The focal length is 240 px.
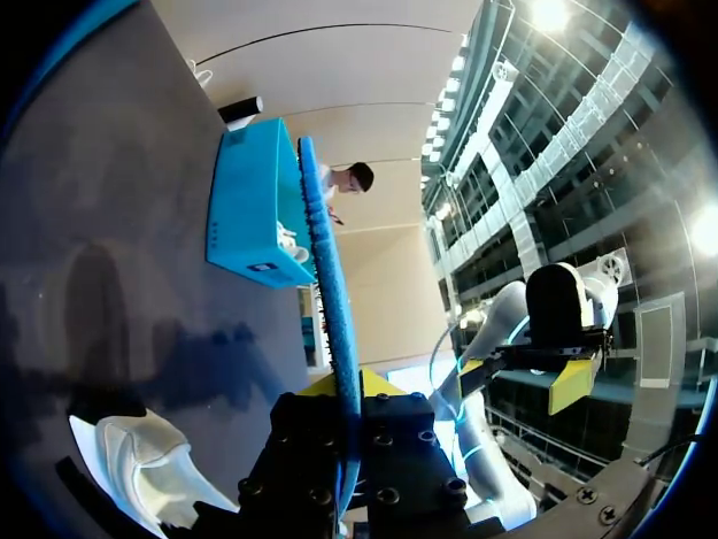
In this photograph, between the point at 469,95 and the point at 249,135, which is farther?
the point at 469,95

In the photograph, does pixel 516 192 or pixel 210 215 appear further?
pixel 516 192

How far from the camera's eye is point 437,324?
7.815ft

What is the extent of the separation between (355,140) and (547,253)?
4.838 meters

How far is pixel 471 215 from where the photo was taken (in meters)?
6.605

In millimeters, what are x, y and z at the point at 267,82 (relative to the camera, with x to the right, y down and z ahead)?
(-614, -1280, 1197)

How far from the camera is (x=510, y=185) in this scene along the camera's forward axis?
4.472m

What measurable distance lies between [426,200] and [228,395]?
8050mm

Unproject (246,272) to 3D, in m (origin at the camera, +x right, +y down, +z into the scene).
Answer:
(-0.243, 0.006, 0.487)

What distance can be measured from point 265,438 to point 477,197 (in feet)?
23.751

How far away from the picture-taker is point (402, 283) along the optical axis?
8.547 feet

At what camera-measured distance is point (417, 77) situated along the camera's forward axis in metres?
1.328

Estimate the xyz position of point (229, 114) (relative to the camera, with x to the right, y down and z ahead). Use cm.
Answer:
(-82.2, -100.2, 115.7)

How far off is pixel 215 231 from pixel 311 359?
1574 mm

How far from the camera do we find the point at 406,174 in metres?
2.463

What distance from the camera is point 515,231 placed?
4.632 meters

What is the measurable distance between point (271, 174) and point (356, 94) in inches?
62.92

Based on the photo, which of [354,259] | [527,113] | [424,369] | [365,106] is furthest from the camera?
[527,113]

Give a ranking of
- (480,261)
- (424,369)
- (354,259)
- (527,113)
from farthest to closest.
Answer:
(480,261), (527,113), (354,259), (424,369)

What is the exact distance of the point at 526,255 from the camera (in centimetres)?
435.6

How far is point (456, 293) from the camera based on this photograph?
7.215 metres

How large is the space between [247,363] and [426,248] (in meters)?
2.595

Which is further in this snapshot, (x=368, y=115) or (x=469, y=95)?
(x=469, y=95)
